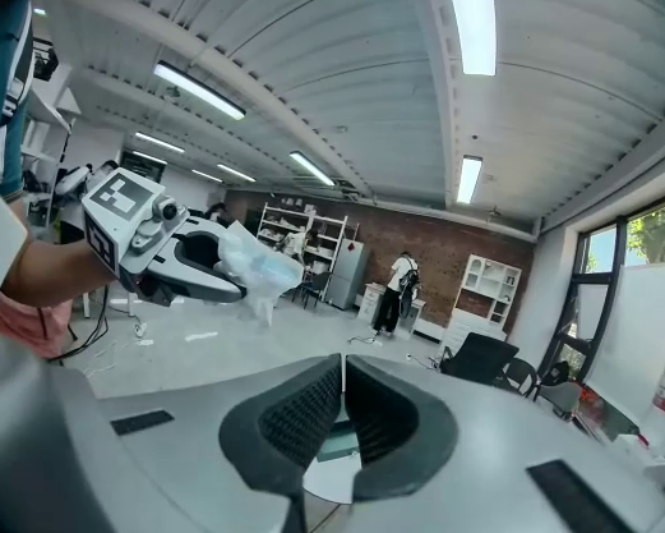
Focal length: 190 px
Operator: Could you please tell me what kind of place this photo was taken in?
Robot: An indoor workshop or office space
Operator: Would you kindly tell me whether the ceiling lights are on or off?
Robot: The ceiling lights are on.
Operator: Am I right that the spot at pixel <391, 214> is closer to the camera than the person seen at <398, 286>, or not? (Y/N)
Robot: N
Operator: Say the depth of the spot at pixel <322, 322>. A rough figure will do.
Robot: 3.5 meters
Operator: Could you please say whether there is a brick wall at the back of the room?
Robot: Yes, there is.
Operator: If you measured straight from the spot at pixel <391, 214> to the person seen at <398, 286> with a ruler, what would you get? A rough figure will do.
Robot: 2.2 meters
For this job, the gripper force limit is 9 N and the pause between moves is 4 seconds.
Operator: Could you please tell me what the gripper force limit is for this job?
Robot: The gripper force limit is 9 N.
